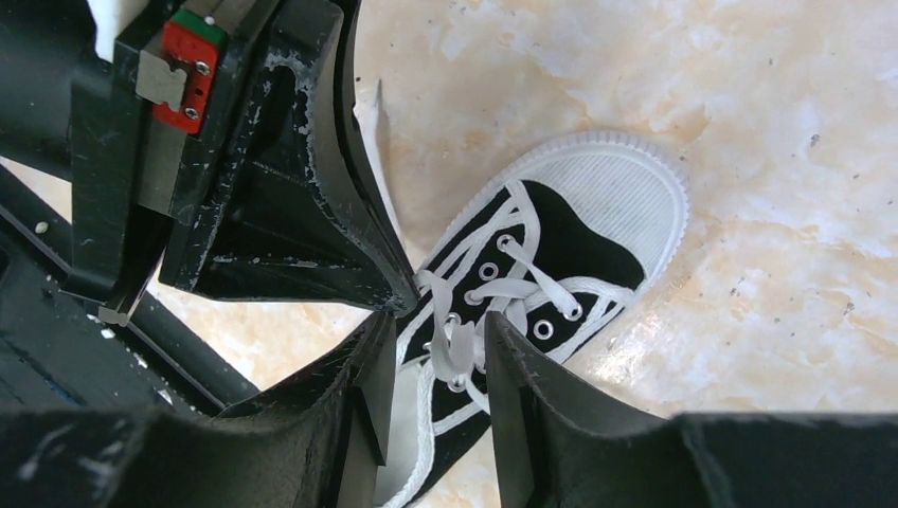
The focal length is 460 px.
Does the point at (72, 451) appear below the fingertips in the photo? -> yes
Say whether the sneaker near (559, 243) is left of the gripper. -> no
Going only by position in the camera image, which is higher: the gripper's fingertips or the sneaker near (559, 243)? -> the sneaker near (559, 243)
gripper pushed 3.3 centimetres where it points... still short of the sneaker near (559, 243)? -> yes
